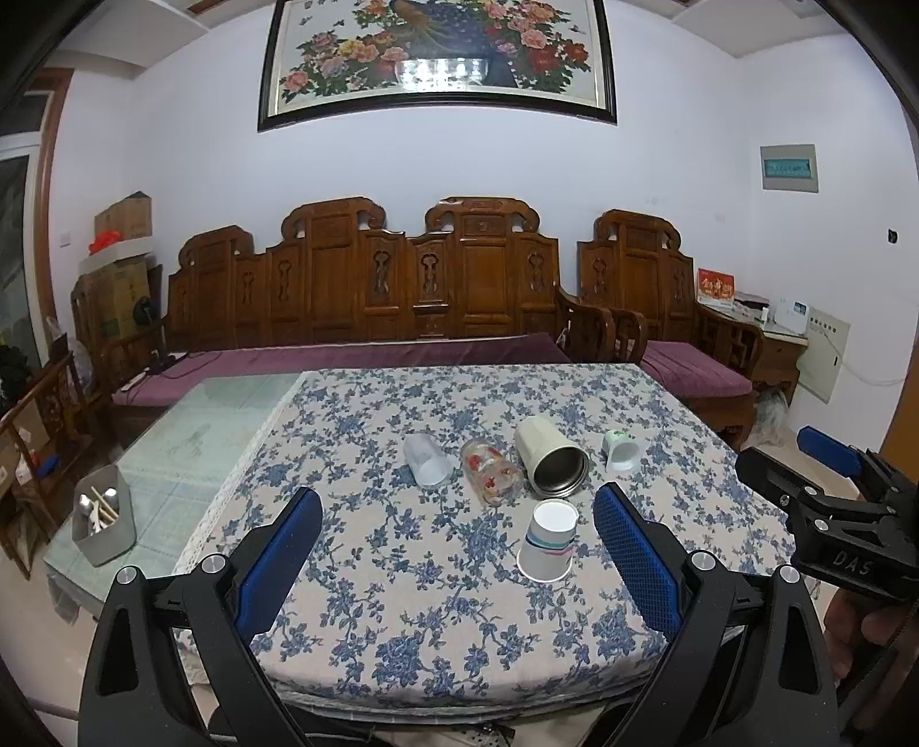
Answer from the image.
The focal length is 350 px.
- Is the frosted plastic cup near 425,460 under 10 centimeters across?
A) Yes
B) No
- A
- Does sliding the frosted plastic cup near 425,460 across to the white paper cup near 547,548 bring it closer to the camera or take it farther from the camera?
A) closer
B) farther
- A
